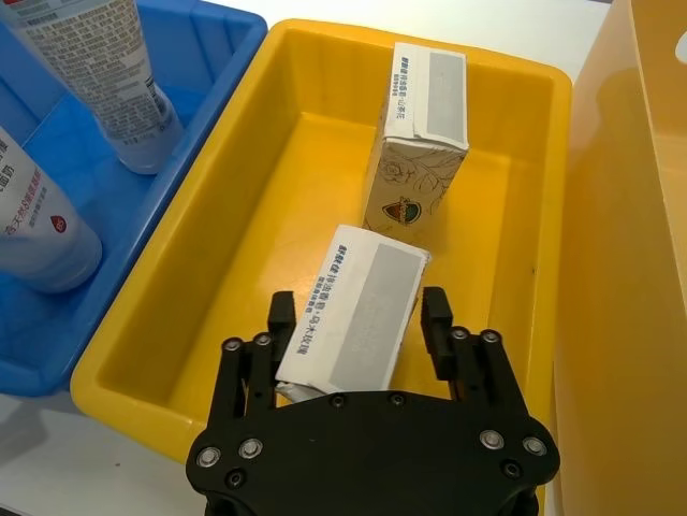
<question>Which one is farther, camera-wise: the spot at x=235, y=454 or the spot at x=217, y=404?
A) the spot at x=217, y=404
B) the spot at x=235, y=454</question>
<answer>A)</answer>
<question>What's the camera depth reading for the spot at x=258, y=282?
A) 474 mm
B) 249 mm</question>
<answer>B)</answer>
<question>Of the two, the spot at x=175, y=369 and the spot at x=133, y=413, which one is farther back?
A) the spot at x=133, y=413
B) the spot at x=175, y=369</question>
<answer>B)</answer>
<question>What is the distance between the camera and the spot at x=511, y=86?
A) 241 mm
B) 457 mm</question>
<answer>A)</answer>
<question>Camera distance of the spot at x=463, y=481?
A) 196 mm
B) 98 mm
C) 49 mm</question>
<answer>B)</answer>
